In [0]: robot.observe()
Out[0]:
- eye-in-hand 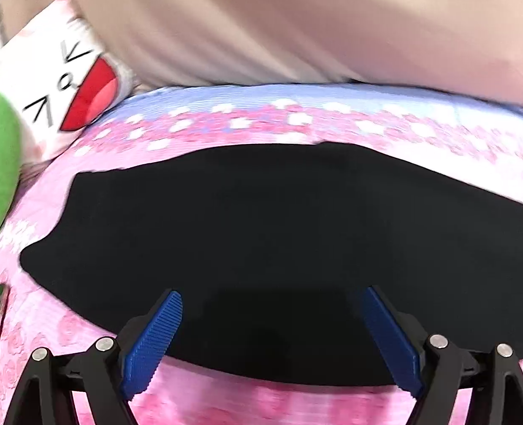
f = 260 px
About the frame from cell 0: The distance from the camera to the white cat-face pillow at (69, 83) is 35 centimeters.
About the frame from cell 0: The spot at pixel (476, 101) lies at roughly 34 centimeters from the camera.
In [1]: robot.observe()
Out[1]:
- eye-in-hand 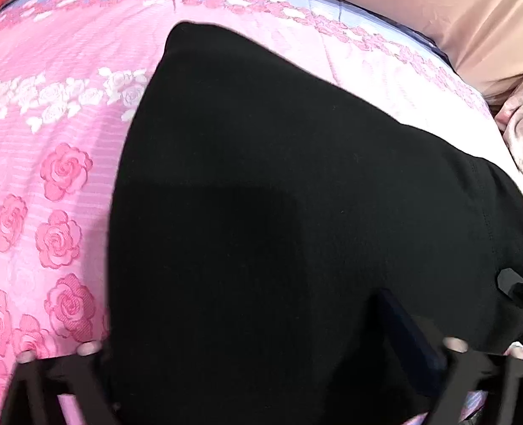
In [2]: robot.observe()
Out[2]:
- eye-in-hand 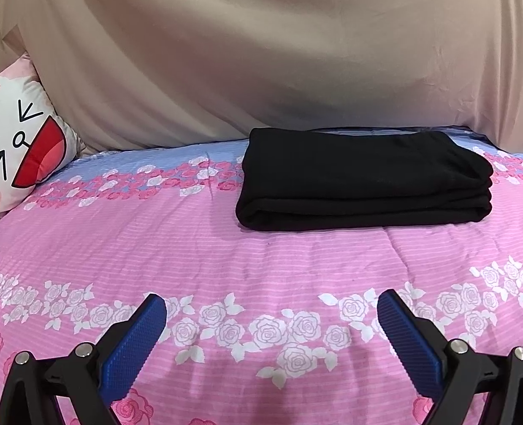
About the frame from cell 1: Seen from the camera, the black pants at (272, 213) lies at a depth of 12 centimeters.
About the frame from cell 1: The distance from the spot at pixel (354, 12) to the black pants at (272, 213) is 50 centimeters.
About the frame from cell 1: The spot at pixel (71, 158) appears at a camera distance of 12 centimeters.
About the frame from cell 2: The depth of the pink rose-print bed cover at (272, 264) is 21 centimeters.
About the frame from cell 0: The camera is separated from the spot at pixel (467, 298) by 14 centimeters.
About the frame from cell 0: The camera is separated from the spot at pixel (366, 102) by 37 centimeters.
